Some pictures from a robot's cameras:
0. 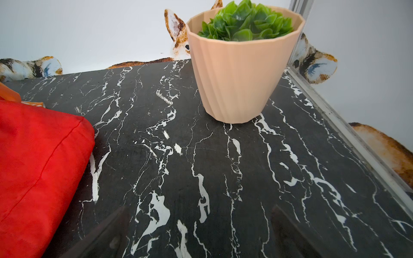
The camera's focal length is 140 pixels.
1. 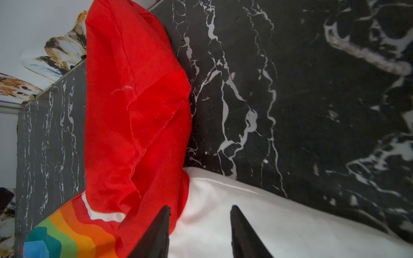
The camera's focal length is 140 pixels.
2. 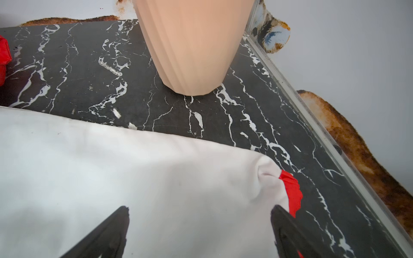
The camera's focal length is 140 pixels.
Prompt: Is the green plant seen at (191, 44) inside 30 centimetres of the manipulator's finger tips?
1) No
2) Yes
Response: 2

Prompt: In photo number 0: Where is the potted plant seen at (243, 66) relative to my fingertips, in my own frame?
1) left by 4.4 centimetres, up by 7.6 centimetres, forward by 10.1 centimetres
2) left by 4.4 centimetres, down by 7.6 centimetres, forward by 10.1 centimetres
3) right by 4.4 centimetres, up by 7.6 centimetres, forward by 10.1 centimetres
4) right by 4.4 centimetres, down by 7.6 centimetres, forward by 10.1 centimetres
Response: 3

